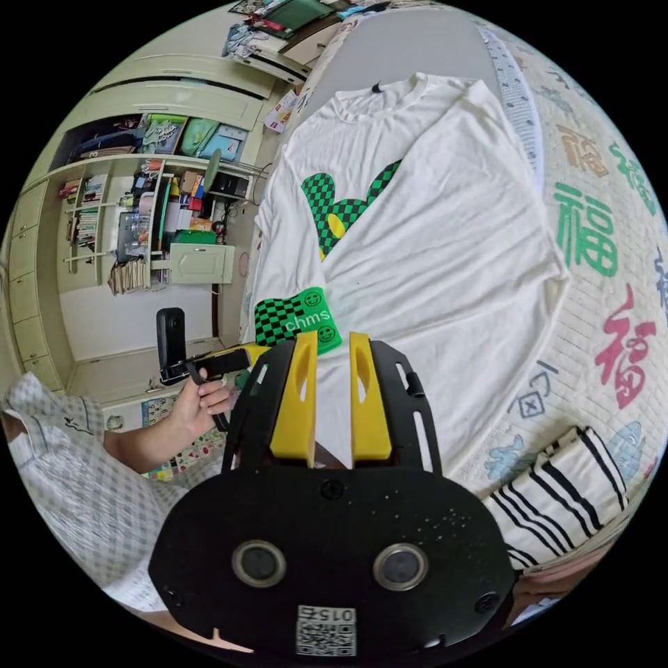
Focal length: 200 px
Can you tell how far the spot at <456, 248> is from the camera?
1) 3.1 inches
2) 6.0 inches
2
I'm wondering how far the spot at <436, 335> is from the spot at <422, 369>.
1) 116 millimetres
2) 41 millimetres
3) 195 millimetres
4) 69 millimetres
2
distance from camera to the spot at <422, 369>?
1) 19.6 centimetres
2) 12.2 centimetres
1
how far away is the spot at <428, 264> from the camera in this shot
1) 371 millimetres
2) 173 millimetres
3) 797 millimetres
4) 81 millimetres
2
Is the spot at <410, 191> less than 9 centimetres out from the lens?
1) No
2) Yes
1
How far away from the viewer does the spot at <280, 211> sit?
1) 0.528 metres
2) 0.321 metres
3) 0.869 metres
2
